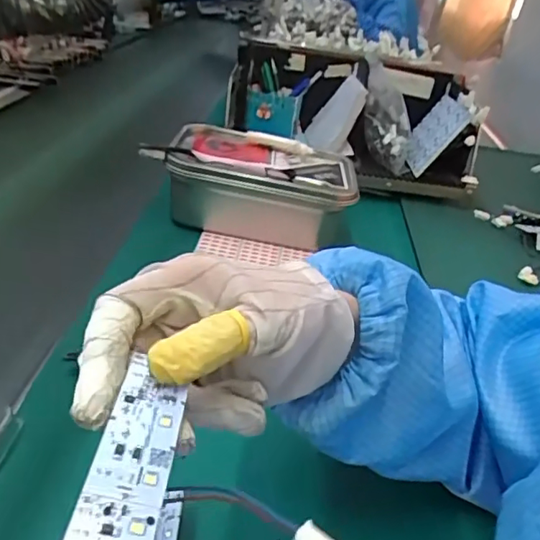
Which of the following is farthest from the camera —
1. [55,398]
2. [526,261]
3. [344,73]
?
[344,73]

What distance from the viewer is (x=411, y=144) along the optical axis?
2.972ft

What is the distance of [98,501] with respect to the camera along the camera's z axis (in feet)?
0.533

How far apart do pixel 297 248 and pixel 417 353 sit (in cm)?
40.6

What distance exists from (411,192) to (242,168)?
32.9 cm

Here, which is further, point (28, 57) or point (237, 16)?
point (237, 16)

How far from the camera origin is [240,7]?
2.403 metres

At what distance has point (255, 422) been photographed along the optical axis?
229mm

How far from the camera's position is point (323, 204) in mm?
661

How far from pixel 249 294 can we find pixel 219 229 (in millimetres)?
478

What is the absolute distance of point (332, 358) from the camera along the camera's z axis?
27.4 cm

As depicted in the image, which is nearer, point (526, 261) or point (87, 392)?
point (87, 392)

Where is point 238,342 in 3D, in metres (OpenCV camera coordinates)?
(-0.013, 0.029, 0.218)

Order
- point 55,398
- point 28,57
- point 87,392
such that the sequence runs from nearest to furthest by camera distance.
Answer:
point 87,392
point 55,398
point 28,57

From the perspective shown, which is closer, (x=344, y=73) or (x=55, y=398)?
(x=55, y=398)

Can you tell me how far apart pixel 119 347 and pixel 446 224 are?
2.358ft

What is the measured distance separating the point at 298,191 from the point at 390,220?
0.778 ft

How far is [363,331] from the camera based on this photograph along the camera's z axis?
0.288 meters

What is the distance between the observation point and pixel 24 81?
3.538 ft

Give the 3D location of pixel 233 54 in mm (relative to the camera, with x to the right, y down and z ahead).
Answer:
(-125, -729, 1869)

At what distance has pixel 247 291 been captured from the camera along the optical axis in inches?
9.15

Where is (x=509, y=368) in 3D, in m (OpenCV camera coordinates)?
(0.160, 0.066, 0.369)

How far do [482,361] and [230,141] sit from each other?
48.3 centimetres
